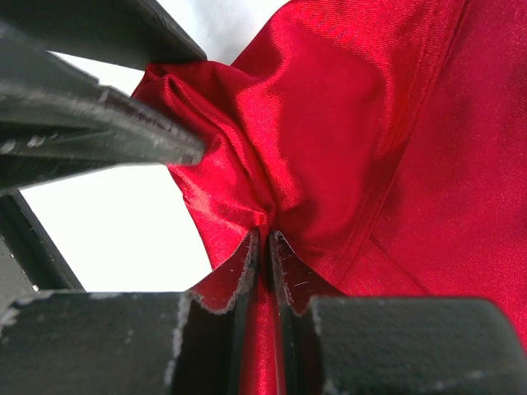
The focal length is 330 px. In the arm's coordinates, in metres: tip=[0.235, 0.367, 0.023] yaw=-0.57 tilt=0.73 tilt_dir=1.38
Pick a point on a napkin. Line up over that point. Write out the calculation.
Napkin: at (370, 123)
Spot straight below the gripper: (267, 232)
Offset right in the image ≈ 0.042 m
Offset up in the image ≈ 0.049 m
Image right, in the arm's axes = (cos(yaw), sin(yaw)) = (cos(-0.57), sin(-0.57)) = (0.842, -0.540)
Image up, in the arm's axes = (-sin(yaw), cos(yaw)) = (0.540, 0.842)
Move = offset right × image right + offset up × image up = 0.042 × (0.842, -0.540) + 0.049 × (0.540, 0.842) = (0.062, 0.019) m
Goal = tip + move = (0.235, 0.367) + (0.062, 0.019) = (0.297, 0.386) m
Length of the move = √(0.062² + 0.019²) = 0.065 m
Lined up before moving (within 0.02 m)? 0.065 ≥ 0.02, so no
